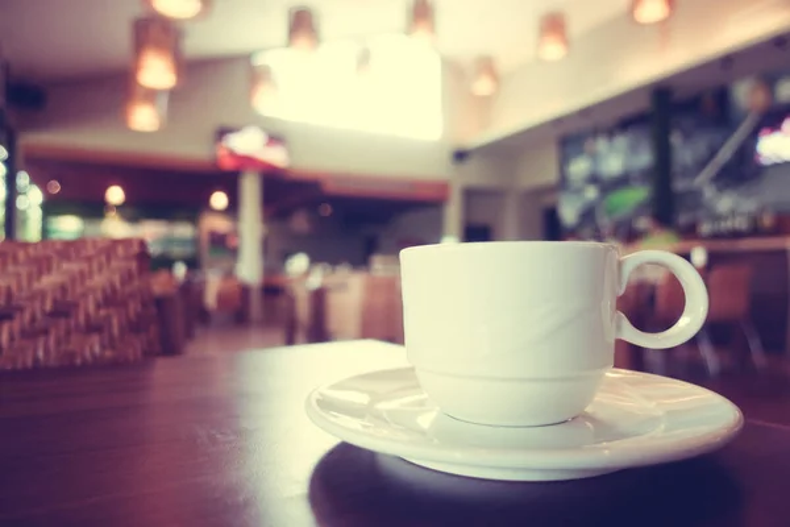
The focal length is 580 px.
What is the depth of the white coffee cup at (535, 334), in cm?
41.5
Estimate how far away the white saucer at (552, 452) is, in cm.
39.6
